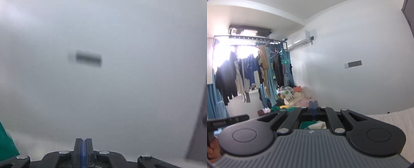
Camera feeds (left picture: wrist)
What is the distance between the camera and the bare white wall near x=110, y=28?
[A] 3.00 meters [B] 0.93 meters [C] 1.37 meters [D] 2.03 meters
[D] 2.03 meters
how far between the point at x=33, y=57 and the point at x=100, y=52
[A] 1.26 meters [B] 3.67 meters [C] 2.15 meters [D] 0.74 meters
[D] 0.74 meters
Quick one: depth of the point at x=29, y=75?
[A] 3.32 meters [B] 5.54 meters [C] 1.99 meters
[C] 1.99 meters
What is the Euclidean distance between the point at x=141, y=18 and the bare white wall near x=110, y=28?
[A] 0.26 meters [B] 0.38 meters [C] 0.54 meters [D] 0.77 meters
[B] 0.38 meters
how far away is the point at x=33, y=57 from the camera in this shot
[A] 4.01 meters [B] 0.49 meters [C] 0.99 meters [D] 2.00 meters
[D] 2.00 meters
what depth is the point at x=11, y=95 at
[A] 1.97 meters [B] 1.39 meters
[A] 1.97 meters
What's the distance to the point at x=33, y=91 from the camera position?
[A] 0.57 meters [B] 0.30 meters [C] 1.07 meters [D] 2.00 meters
[D] 2.00 meters
